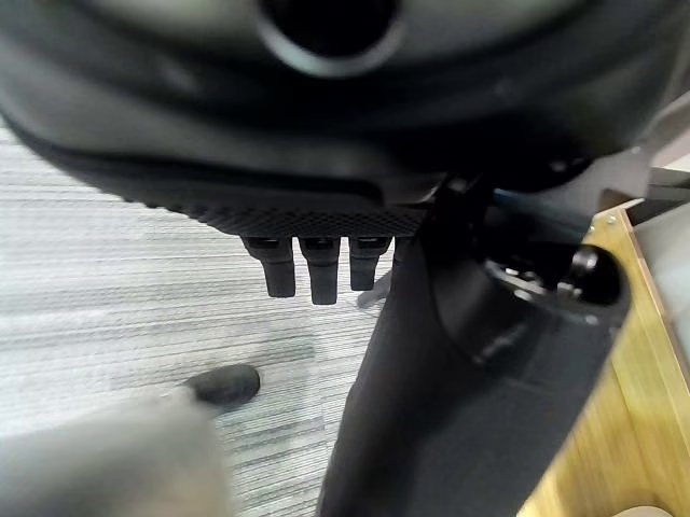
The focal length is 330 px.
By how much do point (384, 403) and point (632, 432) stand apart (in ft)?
1.74

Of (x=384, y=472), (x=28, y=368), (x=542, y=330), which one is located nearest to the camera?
(x=542, y=330)

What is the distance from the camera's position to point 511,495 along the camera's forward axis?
0.06m

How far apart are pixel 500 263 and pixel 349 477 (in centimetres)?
6.2

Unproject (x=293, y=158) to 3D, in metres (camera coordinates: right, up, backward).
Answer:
(-0.011, 0.019, -0.055)

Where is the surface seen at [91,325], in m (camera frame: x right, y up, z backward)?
(-0.402, -0.081, -0.488)

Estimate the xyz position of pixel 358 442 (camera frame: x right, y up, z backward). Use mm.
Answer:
(0, -39, -76)

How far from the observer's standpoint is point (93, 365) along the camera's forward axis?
18.91 inches

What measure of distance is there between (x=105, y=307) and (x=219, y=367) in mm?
192

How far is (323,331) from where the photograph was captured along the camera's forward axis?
1.924 feet

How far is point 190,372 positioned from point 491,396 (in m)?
0.56

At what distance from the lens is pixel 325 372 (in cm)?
57.7

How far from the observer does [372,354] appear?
0.07m

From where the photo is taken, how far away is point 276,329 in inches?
22.11

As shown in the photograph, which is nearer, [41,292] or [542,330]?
[542,330]

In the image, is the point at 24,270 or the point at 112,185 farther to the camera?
the point at 24,270

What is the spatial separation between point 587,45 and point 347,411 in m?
0.08

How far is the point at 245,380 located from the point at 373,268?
45.9cm

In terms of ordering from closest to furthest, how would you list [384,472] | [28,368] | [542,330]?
1. [542,330]
2. [384,472]
3. [28,368]

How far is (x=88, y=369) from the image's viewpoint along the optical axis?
478 mm

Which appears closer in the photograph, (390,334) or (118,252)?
(390,334)

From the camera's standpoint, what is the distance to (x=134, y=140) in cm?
5.2

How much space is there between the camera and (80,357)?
0.48 metres
